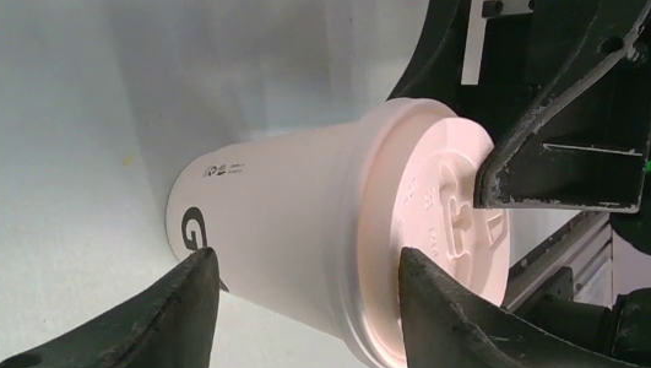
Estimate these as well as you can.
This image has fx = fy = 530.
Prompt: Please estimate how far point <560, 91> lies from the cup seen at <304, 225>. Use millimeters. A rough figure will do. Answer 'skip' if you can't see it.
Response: 107

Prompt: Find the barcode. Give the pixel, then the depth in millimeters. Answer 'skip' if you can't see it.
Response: skip

